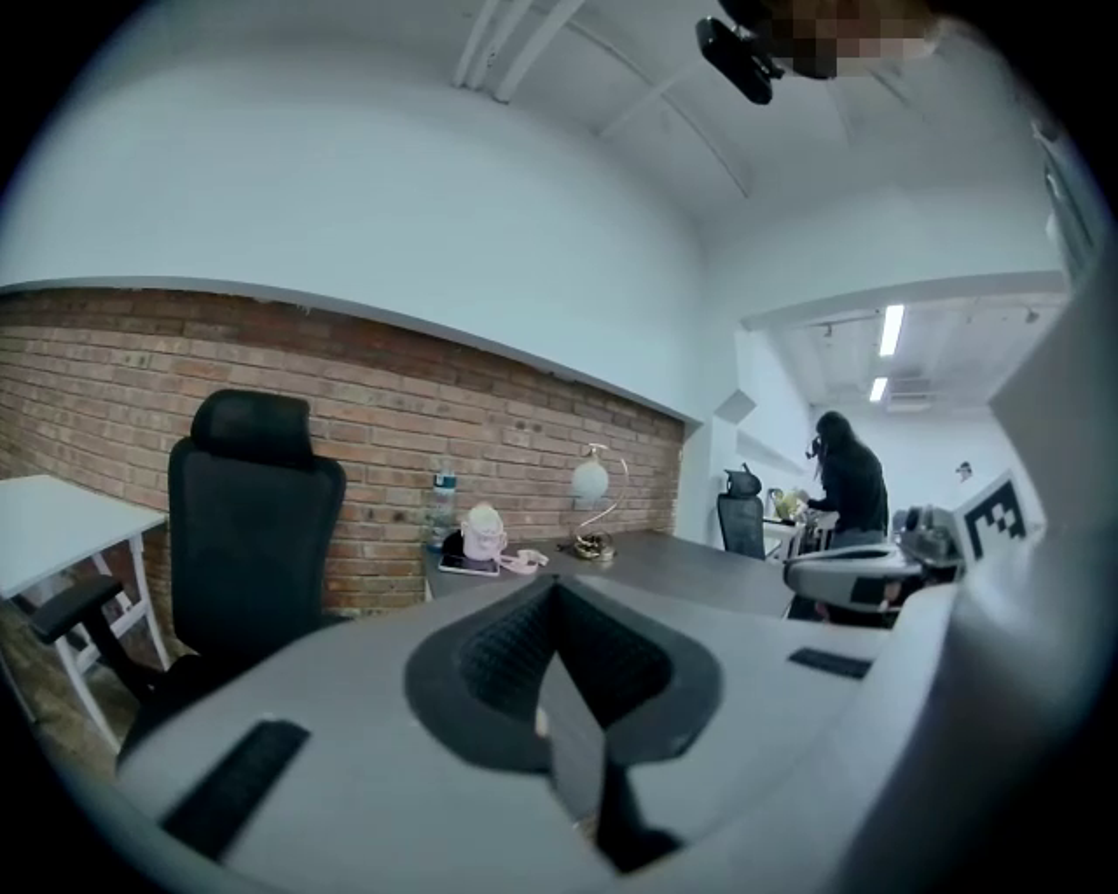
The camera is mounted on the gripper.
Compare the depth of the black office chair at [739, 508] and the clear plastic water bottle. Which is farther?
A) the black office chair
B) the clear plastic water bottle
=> A
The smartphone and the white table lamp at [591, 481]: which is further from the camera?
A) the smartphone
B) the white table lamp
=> B
